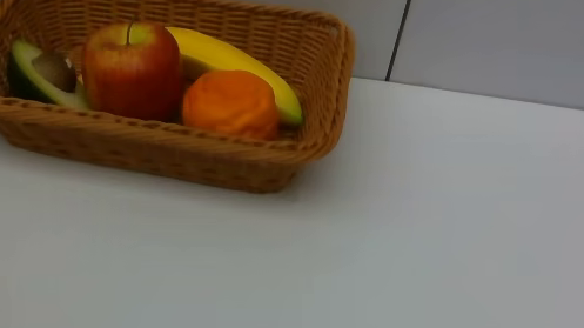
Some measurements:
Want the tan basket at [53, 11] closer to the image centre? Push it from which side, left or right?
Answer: left
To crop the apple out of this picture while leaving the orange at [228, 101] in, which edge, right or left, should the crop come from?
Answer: left
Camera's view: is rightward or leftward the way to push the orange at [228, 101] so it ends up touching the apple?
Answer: leftward
